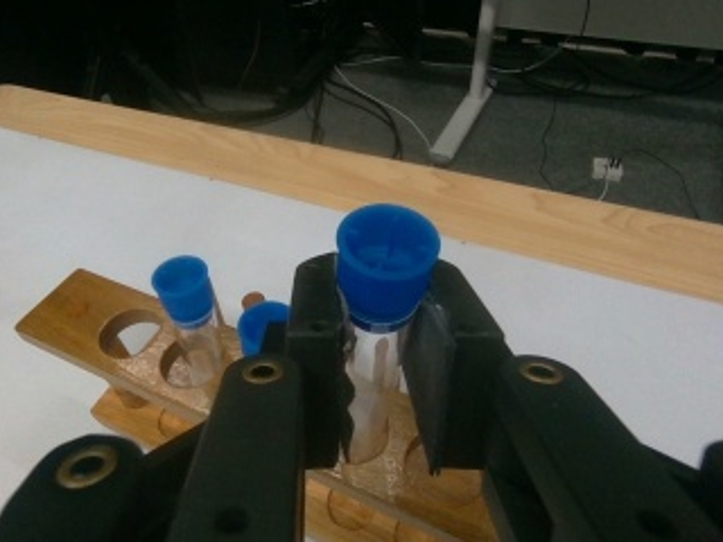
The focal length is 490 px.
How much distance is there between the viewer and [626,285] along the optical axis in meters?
0.30

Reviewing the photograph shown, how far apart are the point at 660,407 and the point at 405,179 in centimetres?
23.9

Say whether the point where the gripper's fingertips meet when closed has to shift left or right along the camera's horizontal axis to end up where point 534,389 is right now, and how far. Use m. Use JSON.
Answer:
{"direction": "right", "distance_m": 0.022}

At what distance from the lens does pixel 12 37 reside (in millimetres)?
1208

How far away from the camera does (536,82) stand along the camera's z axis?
1746mm

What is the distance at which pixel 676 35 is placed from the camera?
1.36 metres

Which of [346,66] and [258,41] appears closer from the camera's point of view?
[258,41]

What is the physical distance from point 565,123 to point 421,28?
0.54 metres

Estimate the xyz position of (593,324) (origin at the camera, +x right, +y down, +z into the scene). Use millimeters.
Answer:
(126, 29, 278)

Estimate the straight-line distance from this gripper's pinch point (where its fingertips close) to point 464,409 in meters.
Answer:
0.04

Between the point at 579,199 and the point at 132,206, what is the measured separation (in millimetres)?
340

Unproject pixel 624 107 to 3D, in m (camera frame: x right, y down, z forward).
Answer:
(0.832, -0.521, 1.619)

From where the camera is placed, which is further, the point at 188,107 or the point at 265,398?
the point at 188,107

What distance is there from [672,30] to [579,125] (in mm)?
316

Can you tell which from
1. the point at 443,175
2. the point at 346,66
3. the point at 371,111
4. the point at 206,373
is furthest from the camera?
the point at 346,66

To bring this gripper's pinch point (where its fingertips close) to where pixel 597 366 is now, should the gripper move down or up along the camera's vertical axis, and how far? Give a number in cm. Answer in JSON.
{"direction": "down", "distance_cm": 4.3}

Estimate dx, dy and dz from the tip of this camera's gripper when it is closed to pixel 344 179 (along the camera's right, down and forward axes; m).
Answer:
(-0.015, -0.083, 0.297)

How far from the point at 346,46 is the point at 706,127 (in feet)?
4.11

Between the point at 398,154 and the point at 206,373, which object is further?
the point at 398,154

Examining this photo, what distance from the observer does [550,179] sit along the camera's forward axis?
1381mm

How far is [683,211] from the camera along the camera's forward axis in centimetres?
128.4

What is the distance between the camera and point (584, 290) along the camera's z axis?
295 mm

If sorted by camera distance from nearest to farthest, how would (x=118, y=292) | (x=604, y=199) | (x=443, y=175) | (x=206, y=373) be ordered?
(x=206, y=373), (x=118, y=292), (x=443, y=175), (x=604, y=199)

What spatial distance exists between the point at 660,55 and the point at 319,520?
6.955 feet

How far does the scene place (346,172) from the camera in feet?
1.36

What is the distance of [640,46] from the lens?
5.892ft

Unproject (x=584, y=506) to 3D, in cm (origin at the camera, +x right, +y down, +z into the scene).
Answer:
(2.0, 2.2, 4.6)
